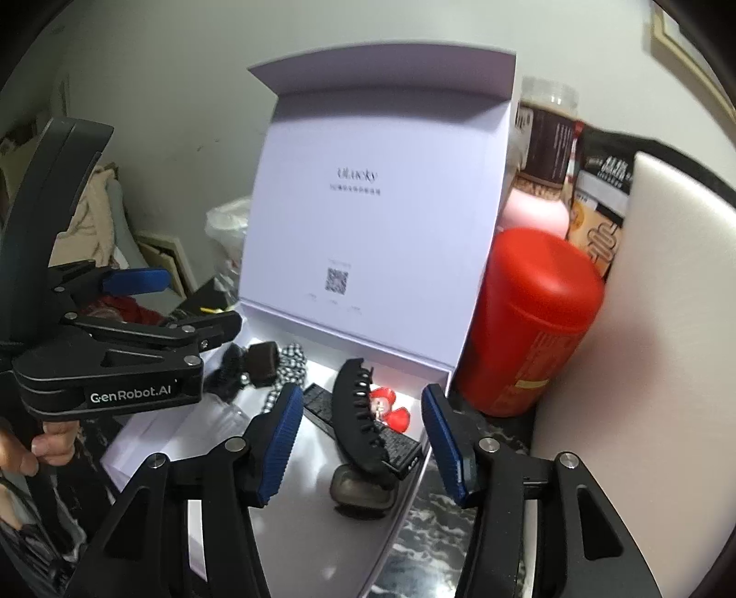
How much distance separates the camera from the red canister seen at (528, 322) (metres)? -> around 0.162 m
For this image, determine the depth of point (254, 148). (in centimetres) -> around 43.3 cm
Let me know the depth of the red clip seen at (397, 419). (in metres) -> around 0.229 m
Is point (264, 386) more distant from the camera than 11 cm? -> yes
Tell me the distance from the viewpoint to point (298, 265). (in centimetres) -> around 24.6 cm
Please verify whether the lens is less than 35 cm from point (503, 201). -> yes
